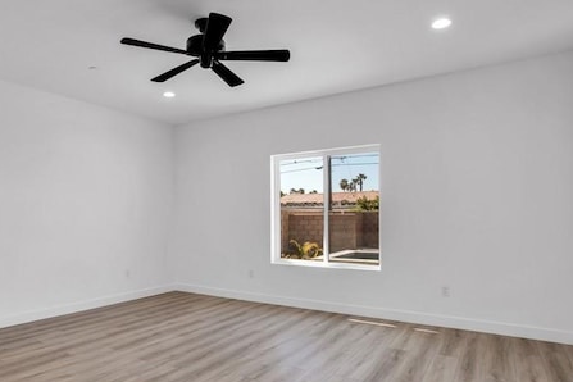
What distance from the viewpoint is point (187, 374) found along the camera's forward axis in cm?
278

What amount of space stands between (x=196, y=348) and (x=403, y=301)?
2.48m

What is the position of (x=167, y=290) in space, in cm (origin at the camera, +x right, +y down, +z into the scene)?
(-199, 166, 603)

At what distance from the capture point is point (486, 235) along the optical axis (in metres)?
4.24

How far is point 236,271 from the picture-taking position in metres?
5.68

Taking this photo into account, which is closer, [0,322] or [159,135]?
[0,322]

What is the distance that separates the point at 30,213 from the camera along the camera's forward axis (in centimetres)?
422

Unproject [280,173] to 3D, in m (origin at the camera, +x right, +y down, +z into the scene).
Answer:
(-0.12, -0.24, 5.73)

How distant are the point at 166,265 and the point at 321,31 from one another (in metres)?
4.39

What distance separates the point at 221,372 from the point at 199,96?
3.42 metres

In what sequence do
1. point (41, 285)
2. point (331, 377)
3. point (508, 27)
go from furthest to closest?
point (41, 285)
point (508, 27)
point (331, 377)

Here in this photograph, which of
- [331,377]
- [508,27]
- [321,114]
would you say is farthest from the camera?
[321,114]

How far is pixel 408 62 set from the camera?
415 cm

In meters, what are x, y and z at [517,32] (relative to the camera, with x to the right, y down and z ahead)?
(1.91, -1.31, 3.62)

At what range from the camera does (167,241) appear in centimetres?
616

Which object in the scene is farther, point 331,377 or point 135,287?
point 135,287

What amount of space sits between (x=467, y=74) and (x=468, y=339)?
9.01 ft

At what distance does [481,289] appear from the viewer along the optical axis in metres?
4.20

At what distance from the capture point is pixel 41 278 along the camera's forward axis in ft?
14.0

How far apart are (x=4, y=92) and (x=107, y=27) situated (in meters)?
1.99

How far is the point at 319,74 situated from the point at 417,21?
1.27 m

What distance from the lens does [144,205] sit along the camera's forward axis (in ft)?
19.0
